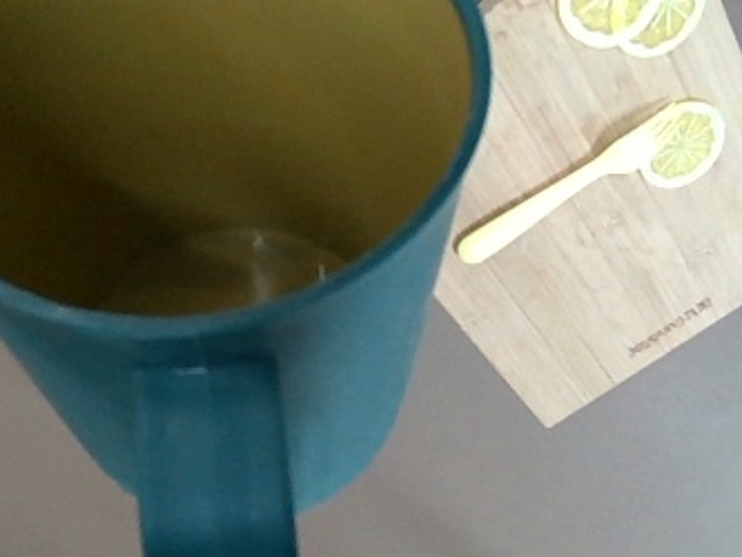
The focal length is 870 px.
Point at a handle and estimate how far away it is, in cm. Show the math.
Pixel: (215, 473)
Opposite edges: (141, 519), (292, 504)
Size in the image = √((292 − 141)² + (519 − 504)²) = 152 px
Actual size ≈ 1.6 cm
Distance from the camera = focal length × actual size ÷ size in the image = 870 × 1.6 ÷ 152 = 9.2 cm
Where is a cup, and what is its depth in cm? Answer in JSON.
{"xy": [179, 103], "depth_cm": 14.5}
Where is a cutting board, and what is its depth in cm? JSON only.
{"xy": [636, 266], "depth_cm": 60.4}
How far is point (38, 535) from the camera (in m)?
0.668
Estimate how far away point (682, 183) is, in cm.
56.7
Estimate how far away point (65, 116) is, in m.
0.138
